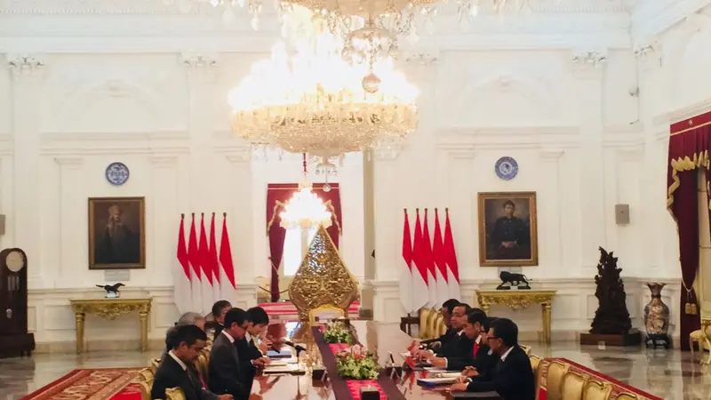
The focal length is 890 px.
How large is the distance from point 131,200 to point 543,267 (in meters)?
6.91

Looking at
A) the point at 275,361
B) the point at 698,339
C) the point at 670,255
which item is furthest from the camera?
the point at 670,255

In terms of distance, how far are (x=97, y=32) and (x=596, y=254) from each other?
904 cm

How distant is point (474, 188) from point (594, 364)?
4008 mm

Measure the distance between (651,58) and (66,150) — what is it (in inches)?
380

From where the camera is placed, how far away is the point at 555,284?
1465 centimetres

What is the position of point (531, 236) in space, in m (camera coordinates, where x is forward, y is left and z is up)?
(14.80, -2.94, -0.62)

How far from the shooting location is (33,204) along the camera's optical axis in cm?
1440

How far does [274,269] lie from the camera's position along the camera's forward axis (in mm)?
23500

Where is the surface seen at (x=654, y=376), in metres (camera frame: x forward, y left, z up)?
(10.88, -3.67, -2.16)

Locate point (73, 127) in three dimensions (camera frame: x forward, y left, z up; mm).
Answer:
(14695, 4675, 1200)

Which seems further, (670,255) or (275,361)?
(670,255)

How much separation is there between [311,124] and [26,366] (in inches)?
268

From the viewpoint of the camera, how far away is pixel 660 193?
563 inches

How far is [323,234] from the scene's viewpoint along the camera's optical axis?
10047 millimetres

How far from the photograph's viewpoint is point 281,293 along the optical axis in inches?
931

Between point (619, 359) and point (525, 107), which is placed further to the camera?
point (525, 107)

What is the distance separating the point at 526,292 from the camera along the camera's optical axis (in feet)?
46.4

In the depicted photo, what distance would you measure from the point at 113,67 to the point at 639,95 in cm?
876

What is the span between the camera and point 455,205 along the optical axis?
48.6 feet

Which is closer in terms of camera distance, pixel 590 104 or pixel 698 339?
pixel 698 339

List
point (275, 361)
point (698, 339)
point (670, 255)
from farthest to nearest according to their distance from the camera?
point (670, 255)
point (698, 339)
point (275, 361)

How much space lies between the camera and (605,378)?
10.7 metres
